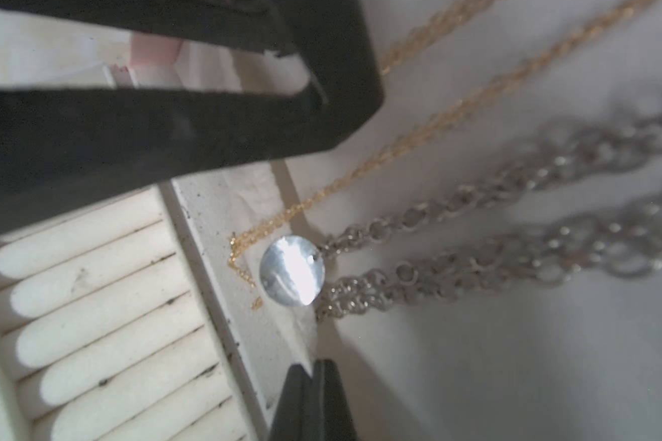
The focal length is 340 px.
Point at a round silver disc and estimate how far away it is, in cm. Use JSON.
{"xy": [291, 265], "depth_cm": 9.1}
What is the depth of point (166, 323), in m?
0.13
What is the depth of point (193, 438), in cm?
12.1
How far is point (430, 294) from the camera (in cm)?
7.0
